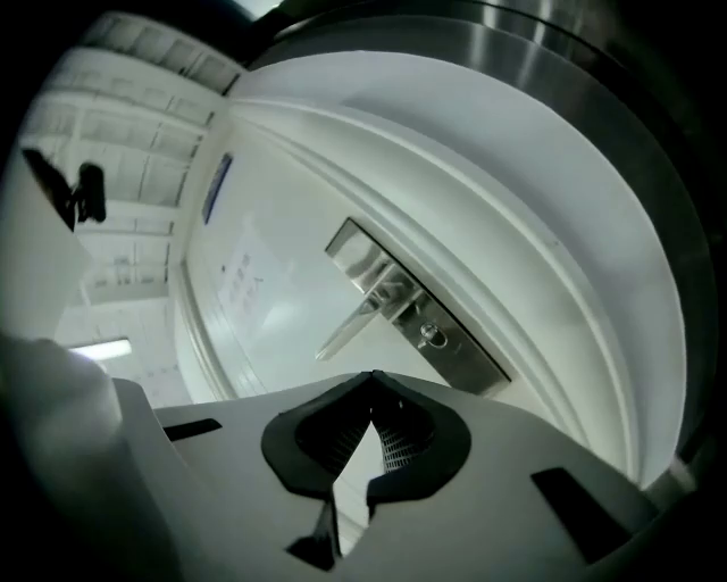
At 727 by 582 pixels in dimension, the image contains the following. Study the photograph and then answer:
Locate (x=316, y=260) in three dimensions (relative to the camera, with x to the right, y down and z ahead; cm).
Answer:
(-8.5, -4.9, 28.4)

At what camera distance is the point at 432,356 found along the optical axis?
0.678 ft

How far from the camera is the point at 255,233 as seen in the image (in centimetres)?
36.5

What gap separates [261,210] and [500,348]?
510 millimetres

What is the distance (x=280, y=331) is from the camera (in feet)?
1.122

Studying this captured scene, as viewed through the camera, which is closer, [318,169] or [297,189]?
[318,169]

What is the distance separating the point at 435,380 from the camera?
0.210m

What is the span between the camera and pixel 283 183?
1.020ft

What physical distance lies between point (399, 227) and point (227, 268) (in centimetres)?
52.7

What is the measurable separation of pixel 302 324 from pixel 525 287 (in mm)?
333

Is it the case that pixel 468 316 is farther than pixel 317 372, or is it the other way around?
pixel 317 372

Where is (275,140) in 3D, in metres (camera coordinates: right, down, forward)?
(-0.200, -0.328, 0.280)

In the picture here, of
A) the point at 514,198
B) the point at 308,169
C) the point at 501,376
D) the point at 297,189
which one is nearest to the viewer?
the point at 514,198

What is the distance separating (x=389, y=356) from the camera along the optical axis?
0.239m

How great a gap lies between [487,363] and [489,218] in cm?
16.5

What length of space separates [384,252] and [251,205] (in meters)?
0.391

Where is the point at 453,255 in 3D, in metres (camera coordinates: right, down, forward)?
(0.090, -0.035, 0.163)

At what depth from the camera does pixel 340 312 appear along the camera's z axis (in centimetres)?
27.1

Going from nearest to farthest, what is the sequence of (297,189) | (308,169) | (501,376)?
(501,376), (308,169), (297,189)

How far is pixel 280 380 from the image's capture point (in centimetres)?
36.1

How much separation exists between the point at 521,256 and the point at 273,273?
1.325 ft

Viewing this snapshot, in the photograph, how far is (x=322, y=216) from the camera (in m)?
0.272

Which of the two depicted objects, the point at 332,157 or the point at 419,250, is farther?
the point at 332,157
